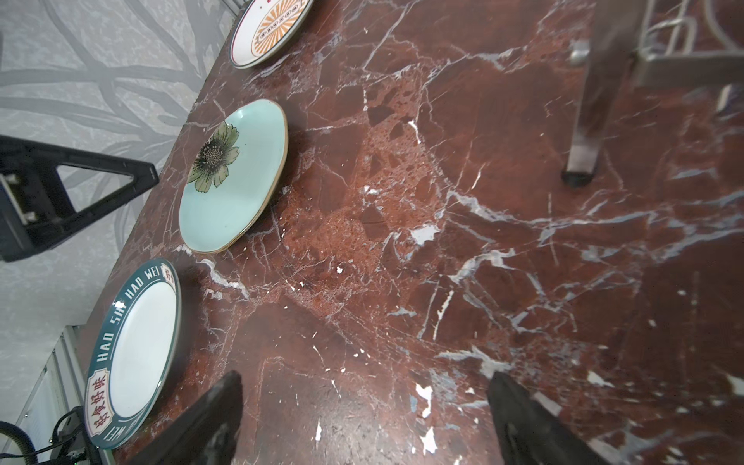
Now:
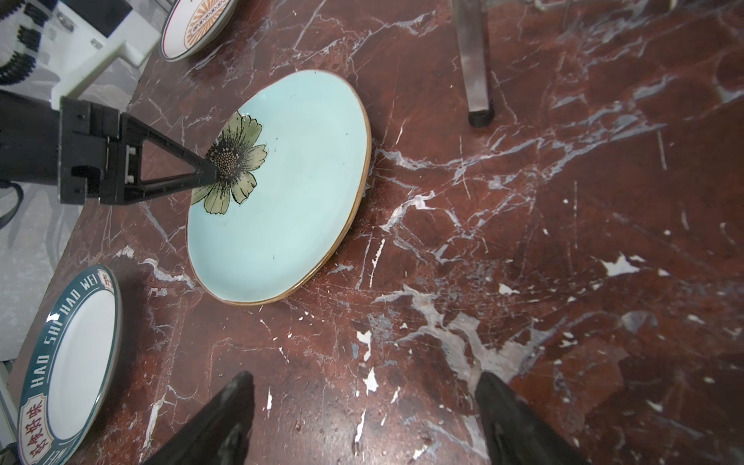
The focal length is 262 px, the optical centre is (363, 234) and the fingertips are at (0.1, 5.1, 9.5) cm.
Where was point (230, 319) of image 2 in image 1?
[282, 338]
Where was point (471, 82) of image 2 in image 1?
[579, 137]
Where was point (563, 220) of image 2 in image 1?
[677, 314]
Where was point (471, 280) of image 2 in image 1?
[553, 358]
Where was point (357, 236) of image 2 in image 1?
[422, 281]
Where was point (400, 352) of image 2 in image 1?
[464, 418]
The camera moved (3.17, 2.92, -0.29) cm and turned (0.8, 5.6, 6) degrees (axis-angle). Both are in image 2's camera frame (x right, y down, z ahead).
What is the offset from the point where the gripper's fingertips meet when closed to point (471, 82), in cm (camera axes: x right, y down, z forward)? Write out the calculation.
Match in image 1: (579, 137)
Lens distortion: small
Corrected for the turn = (579, 137) rotated by (-0.8, -5.6, -6) degrees = (528, 128)
Parallax in x = 528 - 471 = 57 px
Pixels from centre = 528 - 363 = 165 px
Depth = (focal length * move right - pixels from centre * move ahead) / parallax = (262 * 3.17 - 165 * (-0.29)) / 57 = (830.54 - (-47.85)) / 57 = 878.39 / 57 = 15.4 cm
Right of the camera: about 6.4 cm
Down from the camera: about -8.3 cm
From the fingertips = (right, down, depth) - fingertips = (6.4, -8.3, 15.4) - (0.1, 5.1, 9.5) = (6.3, -13.4, 5.9) cm
If I closed now, would that point be between the fingertips? no
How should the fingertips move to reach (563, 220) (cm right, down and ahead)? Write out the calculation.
Match in image 1: (677, 314)
Lens distortion: small
Corrected for the turn = (677, 314) rotated by (-0.8, -5.6, -6) degrees = (628, 281)
Parallax in x = 628 - 563 = 65 px
Pixels from centre = 628 - 363 = 265 px
Depth = (focal length * move right - pixels from centre * move ahead) / parallax = (262 * 3.17 - 265 * (-0.29)) / 65 = (830.54 - (-76.85)) / 65 = 907.39 / 65 = 14.0 cm
Right of the camera = (x - centre x) * depth / focal length = (563 - 363) * 14.0 / 262 = 10.7 cm
Down from the camera = (y - centre y) * depth / focal length = (220 - 234) * 14.0 / 262 = -0.7 cm
From the fingertips = (right, down, depth) - fingertips = (10.7, -0.7, 14.0) - (0.1, 5.1, 9.5) = (10.6, -5.8, 4.5) cm
If I closed now, would that point be between the fingertips? no
